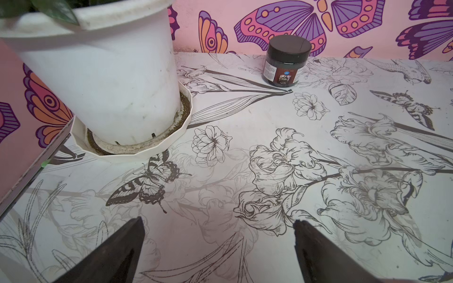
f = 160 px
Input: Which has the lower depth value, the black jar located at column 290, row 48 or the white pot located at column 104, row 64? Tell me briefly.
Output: It looks like the white pot is nearer.
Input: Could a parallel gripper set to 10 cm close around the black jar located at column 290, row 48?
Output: yes
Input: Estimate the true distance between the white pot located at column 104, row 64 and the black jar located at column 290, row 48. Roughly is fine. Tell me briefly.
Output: approx 26 cm
